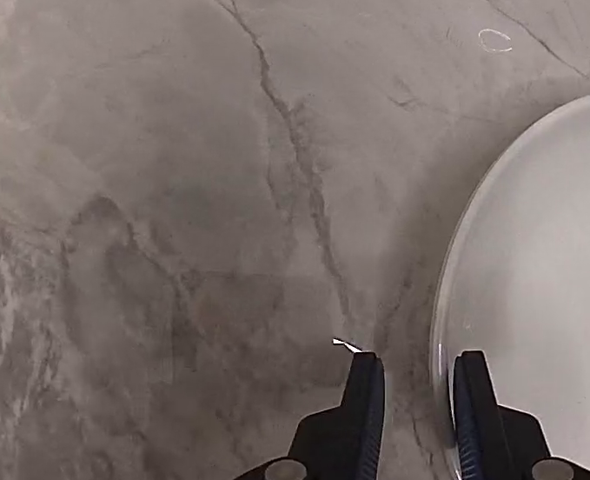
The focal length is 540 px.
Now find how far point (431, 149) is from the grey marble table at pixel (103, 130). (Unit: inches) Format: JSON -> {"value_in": 3.5}
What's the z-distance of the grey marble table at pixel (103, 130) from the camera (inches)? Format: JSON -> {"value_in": 5.3}
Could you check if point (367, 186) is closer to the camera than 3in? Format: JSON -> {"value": false}
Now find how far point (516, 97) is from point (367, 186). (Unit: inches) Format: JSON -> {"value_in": 2.2}
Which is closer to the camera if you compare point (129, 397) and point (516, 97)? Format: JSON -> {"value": "point (129, 397)"}
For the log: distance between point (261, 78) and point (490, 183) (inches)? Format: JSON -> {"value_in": 2.7}
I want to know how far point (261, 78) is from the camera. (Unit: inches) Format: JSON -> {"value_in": 5.6}
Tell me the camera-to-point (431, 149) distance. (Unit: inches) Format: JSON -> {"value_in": 5.6}
